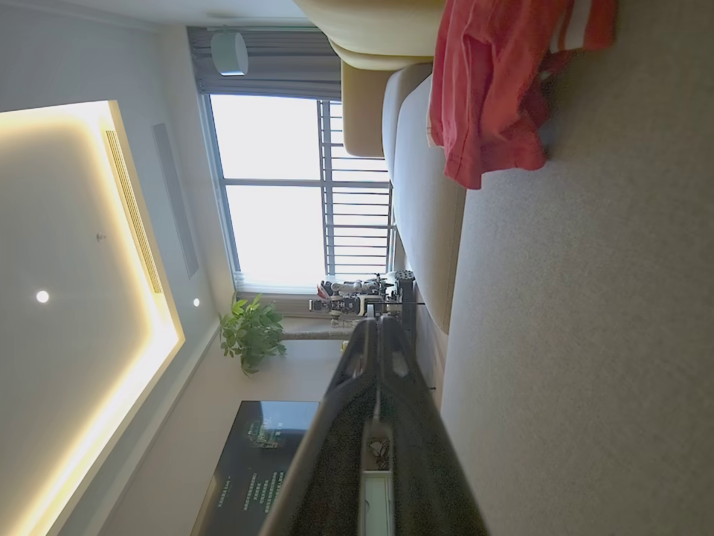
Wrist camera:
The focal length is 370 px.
distance from camera to the surface at (293, 418): 3.18 m.
distance from camera to the surface at (56, 313): 2.38 m.
distance from camera to the garment seen at (491, 90): 0.20 m.
distance from camera to the plant seen at (253, 330): 3.88 m.
distance from camera to the surface at (478, 102): 0.21 m.
distance from camera to the surface at (326, 141): 4.06 m.
